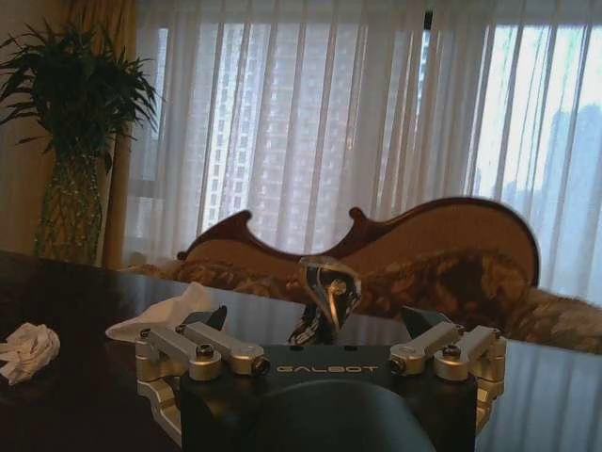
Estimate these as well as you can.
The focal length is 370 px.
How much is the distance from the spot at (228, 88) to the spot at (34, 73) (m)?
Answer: 1.09 meters.
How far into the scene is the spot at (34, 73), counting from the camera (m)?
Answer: 1.79 meters.
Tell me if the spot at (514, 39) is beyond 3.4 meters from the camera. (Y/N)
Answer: N.
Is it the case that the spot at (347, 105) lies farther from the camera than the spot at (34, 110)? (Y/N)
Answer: Y.
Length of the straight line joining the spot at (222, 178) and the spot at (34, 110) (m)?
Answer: 1.08 meters.
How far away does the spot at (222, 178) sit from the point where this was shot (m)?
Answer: 2.50 meters.
